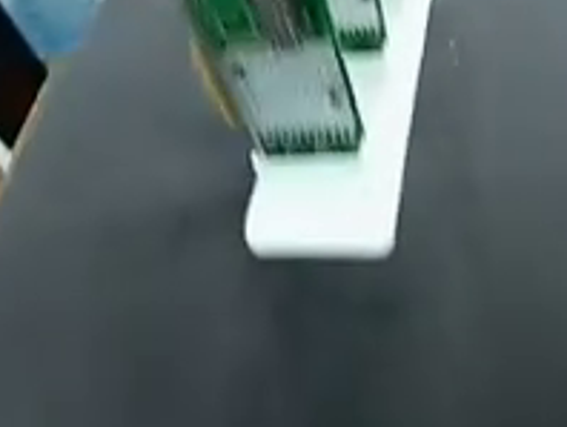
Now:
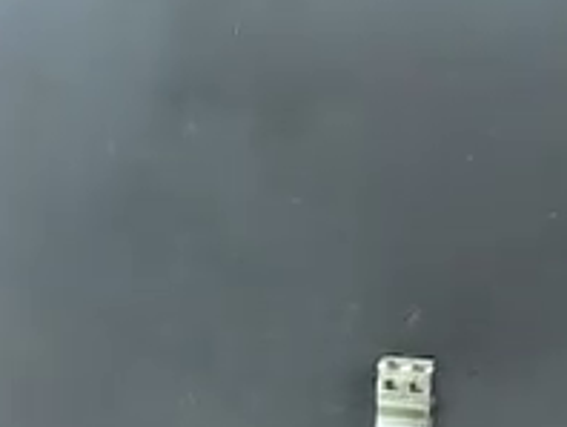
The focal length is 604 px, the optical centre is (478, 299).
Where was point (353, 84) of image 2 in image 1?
out of view
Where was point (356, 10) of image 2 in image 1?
out of view
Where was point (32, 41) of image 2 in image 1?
out of view
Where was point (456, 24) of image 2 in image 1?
out of view
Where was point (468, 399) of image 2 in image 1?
out of view
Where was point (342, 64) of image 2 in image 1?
out of view
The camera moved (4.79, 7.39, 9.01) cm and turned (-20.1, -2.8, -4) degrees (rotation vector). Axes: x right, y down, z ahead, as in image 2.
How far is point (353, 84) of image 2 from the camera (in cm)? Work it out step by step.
Same point in image 1: out of view, so can't triangulate
Depth ≈ 16.8 cm
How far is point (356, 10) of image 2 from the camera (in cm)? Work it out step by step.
Same point in image 1: out of view, so can't triangulate
Depth ≈ 17.1 cm
